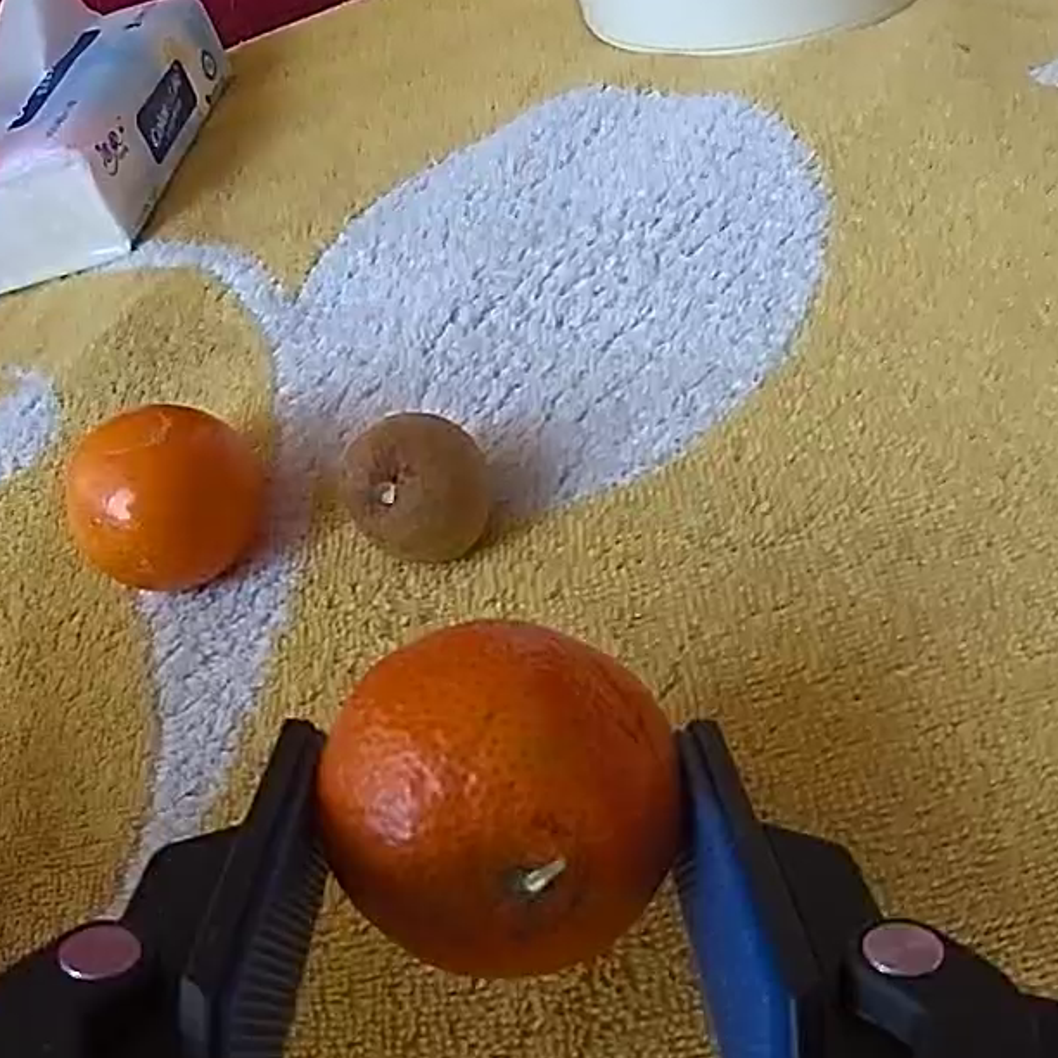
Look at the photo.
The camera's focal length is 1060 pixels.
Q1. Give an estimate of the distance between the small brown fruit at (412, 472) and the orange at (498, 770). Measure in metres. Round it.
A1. 0.09 metres

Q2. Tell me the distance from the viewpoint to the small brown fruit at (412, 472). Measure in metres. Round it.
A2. 0.18 metres

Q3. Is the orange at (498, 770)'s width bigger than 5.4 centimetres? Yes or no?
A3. No

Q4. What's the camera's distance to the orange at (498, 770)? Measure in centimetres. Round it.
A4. 10 centimetres

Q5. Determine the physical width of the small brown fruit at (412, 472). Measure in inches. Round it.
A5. 1 inch

